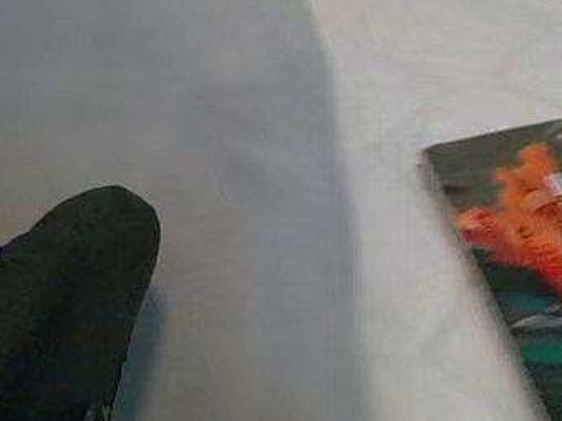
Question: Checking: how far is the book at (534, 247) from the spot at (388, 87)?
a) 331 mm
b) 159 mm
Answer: b

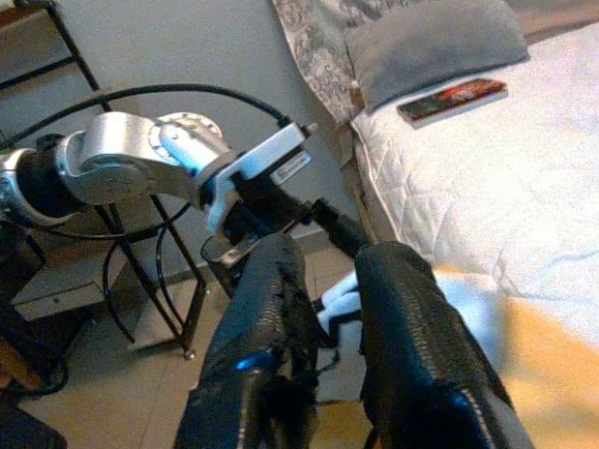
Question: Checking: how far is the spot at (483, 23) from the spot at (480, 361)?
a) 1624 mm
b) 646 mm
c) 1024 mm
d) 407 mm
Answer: c

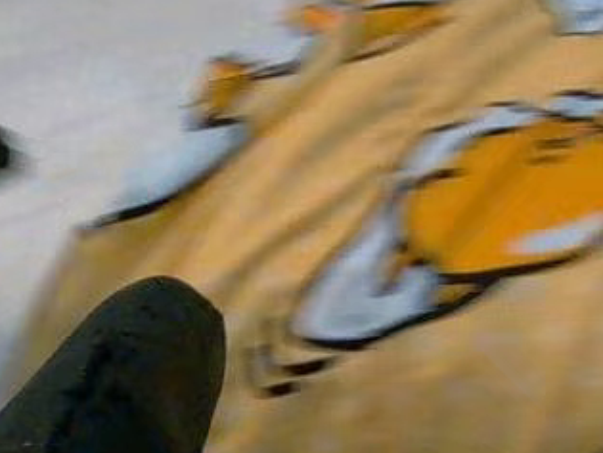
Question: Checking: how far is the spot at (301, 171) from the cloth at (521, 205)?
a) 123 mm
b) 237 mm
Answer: a

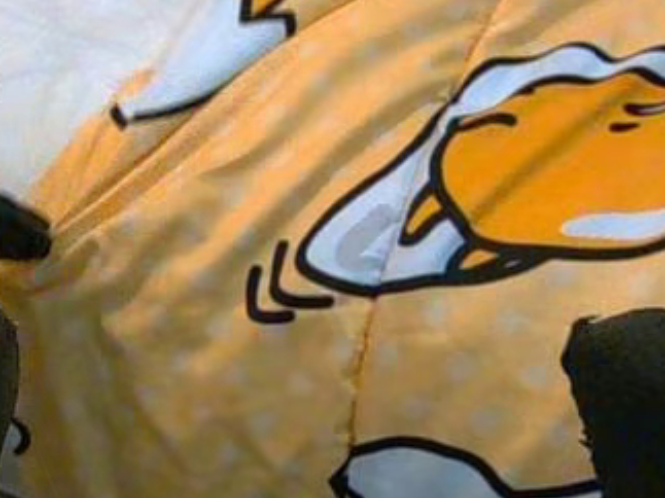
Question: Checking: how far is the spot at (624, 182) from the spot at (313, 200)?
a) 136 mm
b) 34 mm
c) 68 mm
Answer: a

